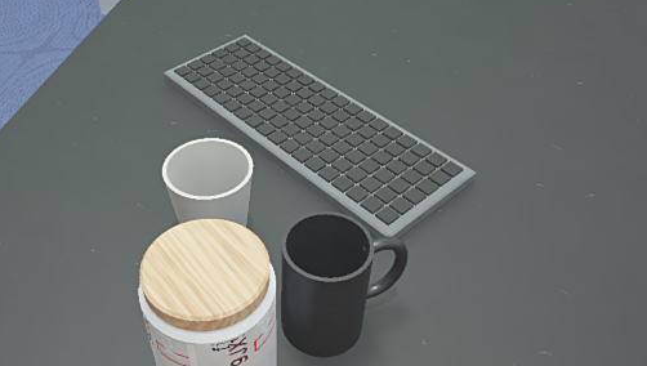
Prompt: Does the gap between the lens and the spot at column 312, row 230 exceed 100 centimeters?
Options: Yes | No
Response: No

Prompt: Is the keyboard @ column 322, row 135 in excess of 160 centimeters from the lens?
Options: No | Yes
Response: No

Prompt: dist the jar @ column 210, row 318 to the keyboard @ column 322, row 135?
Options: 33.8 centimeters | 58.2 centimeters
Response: 33.8 centimeters

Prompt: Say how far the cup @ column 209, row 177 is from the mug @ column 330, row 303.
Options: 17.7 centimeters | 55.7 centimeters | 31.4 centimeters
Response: 17.7 centimeters

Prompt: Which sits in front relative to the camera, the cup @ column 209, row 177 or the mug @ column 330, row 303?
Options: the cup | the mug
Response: the mug

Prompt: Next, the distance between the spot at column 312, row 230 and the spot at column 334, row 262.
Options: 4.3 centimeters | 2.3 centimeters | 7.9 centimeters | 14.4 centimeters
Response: 4.3 centimeters

